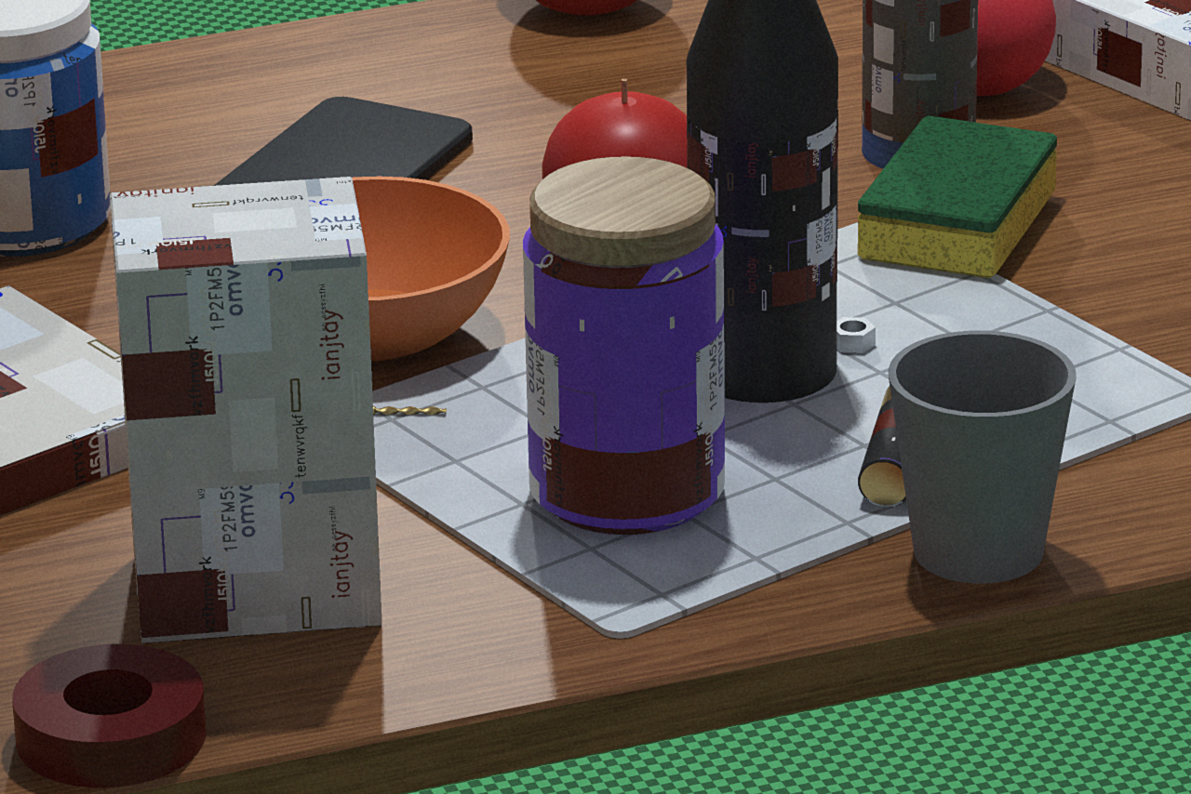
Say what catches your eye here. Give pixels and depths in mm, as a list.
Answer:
- sponge [956, 196]: 2171 mm
- nut [855, 335]: 2101 mm

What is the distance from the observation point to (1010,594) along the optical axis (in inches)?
76.11

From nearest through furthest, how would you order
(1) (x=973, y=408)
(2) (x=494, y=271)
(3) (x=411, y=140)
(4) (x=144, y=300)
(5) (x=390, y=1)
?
(4) (x=144, y=300), (1) (x=973, y=408), (2) (x=494, y=271), (3) (x=411, y=140), (5) (x=390, y=1)

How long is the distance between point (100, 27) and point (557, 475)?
2.767m

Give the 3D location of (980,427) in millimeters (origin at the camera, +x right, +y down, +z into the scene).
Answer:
(142, 11, 1899)

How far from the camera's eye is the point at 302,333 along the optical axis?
1.860 meters

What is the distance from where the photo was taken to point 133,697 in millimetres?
1862

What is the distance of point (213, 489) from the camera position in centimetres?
188.5

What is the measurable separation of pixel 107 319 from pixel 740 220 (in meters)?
0.290

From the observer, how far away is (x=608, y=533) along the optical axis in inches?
77.67

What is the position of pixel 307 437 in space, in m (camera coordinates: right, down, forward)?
(-0.105, 0.015, 1.880)

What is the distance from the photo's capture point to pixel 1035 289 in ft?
7.088

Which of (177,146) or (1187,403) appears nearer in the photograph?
(1187,403)

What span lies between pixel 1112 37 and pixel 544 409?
0.478 m

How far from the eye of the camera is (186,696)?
72.45 inches

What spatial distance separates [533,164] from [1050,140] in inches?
9.14

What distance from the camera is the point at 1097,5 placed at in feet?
7.649

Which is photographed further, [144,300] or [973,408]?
[973,408]
